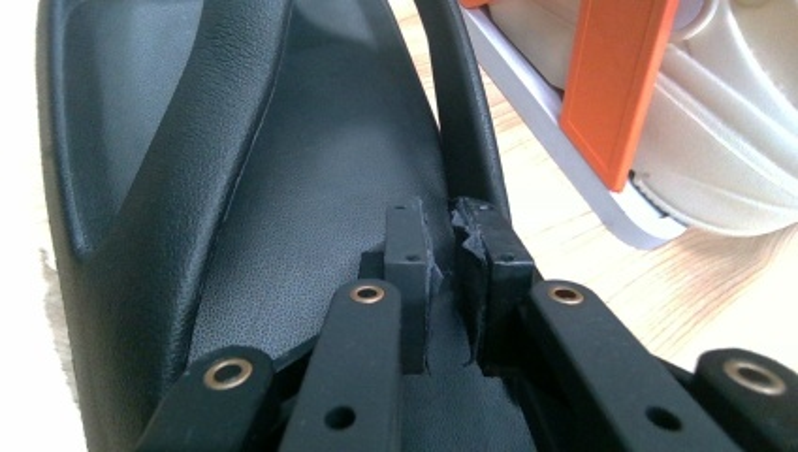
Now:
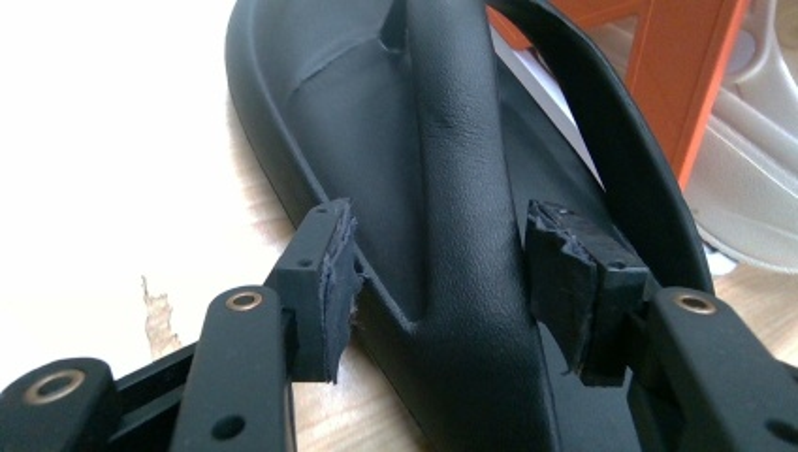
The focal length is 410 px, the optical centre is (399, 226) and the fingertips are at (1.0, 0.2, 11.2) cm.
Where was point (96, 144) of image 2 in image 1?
out of view
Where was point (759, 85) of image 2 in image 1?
[707, 41]
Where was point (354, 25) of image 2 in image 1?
out of view
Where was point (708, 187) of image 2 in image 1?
[659, 150]
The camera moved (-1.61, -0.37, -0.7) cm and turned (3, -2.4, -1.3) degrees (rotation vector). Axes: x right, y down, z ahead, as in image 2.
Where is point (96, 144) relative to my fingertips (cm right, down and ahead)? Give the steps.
In image 1: out of view, so can't triangulate
Depth ≈ 13.2 cm
Right of the camera = (x - centre x) * depth / focal length = (96 - 399) * 13.2 / 410 = -9.8 cm
Down from the camera = (y - centre y) * depth / focal length = (144 - 226) * 13.2 / 410 = -2.6 cm
From the fingertips = (right, down, depth) - fingertips = (-9.8, -2.6, 13.2) - (1.0, 0.2, 11.2) = (-10.8, -2.8, 2.0) cm
Between the fingers? no
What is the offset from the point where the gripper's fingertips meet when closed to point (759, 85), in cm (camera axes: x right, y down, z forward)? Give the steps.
In image 1: (707, 41)
Lens distortion: small
With the camera's turn undone = (707, 41) rotated by (-3, 2.4, 1.3) degrees = (732, 68)
Parallax in x = 732 - 759 = -27 px
Pixels from centre = 732 - 399 = 333 px
Depth = (focal length * move right - pixels from centre * move ahead) / parallax = (410 * (-1.61) - 333 * (-0.7)) / (-27) = (-660.1 - (-233.1)) / (-27) = -427 / (-27) = 15.8 cm
Right of the camera = (x - centre x) * depth / focal length = (759 - 399) * 15.8 / 410 = 13.9 cm
Down from the camera = (y - centre y) * depth / focal length = (85 - 226) * 15.8 / 410 = -5.4 cm
From the fingertips = (right, down, depth) - fingertips = (13.9, -5.4, 15.8) - (1.0, 0.2, 11.2) = (12.9, -5.6, 4.6) cm
Between the fingers? no
